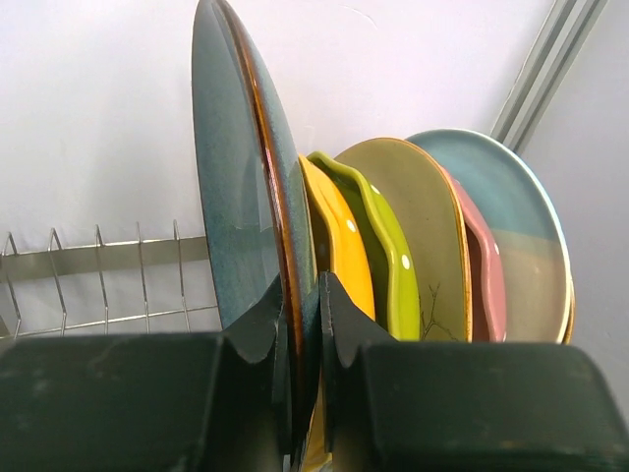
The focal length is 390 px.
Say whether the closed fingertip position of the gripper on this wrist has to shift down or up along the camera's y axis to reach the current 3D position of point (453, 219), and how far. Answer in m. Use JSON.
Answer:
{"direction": "up", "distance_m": 0.026}

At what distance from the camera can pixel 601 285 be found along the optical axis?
1.289 feet

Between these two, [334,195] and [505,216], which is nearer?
[334,195]

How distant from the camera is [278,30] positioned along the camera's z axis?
0.278 metres

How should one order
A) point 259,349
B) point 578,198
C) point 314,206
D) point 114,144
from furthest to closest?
point 578,198 > point 114,144 > point 314,206 > point 259,349

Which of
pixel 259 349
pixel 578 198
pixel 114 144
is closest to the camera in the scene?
pixel 259 349

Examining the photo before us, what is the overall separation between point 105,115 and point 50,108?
0.031 meters

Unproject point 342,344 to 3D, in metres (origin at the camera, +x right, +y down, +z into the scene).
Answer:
(0.005, 0.022, 0.079)

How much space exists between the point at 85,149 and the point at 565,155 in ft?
1.490

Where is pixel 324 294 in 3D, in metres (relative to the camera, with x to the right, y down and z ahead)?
(0.003, 0.018, 0.118)

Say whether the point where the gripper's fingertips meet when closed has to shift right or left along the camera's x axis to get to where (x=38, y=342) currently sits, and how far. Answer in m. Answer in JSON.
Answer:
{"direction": "left", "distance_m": 0.022}

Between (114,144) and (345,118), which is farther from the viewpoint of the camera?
(345,118)

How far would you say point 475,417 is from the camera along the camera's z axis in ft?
0.099

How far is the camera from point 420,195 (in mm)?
217

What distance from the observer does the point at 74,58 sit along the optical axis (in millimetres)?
235

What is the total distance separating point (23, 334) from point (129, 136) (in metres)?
0.210

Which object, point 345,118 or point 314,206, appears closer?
point 314,206

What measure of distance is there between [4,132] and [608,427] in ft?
1.044

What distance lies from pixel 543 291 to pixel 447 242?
0.064 metres

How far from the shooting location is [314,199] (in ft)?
0.587

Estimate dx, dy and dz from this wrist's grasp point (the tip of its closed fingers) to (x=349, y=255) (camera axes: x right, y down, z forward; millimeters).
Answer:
(18, -9, 23)

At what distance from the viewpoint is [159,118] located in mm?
279

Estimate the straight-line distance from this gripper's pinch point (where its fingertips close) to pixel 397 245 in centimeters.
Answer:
5.9

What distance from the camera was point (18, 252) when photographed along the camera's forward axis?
0.964 ft

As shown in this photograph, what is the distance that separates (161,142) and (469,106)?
1.031 feet

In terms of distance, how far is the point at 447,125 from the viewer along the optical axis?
41.5cm

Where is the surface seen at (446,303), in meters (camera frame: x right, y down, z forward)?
(0.067, 0.035, 0.197)
